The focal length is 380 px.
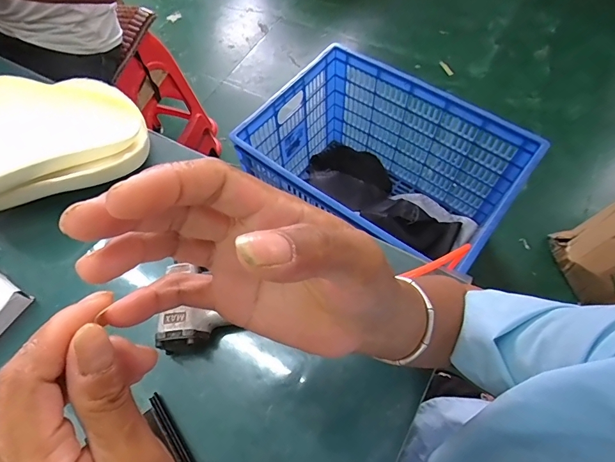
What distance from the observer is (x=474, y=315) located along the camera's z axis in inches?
11.77

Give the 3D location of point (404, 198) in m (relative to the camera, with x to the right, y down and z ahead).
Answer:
(0.353, -0.117, 1.377)

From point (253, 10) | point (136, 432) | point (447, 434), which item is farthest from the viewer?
point (253, 10)

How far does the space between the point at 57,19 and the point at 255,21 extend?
1.32m

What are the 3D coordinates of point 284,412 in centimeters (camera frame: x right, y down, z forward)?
(-2.3, 18.2, 38.1)

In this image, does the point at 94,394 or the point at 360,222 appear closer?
the point at 94,394

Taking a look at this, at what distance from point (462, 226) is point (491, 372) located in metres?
1.10

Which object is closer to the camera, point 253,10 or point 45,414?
point 45,414

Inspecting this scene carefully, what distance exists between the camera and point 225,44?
190.8 cm

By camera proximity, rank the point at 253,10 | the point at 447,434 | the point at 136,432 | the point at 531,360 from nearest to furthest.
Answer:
1. the point at 136,432
2. the point at 531,360
3. the point at 447,434
4. the point at 253,10

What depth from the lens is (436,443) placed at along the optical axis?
0.51m

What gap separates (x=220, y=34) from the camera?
1.95m

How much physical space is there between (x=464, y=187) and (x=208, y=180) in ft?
4.12

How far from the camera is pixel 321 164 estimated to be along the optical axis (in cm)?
152.2

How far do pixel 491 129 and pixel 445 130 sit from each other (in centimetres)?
13.6

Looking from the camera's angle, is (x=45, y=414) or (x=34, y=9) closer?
(x=45, y=414)

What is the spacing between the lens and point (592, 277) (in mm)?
1083

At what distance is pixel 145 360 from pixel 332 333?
0.09 meters

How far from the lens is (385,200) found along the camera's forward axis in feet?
4.44

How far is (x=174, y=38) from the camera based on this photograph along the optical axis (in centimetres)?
195.2

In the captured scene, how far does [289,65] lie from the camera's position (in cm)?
178.0

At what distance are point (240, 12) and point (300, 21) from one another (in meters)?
0.34

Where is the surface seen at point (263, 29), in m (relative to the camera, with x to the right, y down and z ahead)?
(-0.225, -1.023, 1.928)
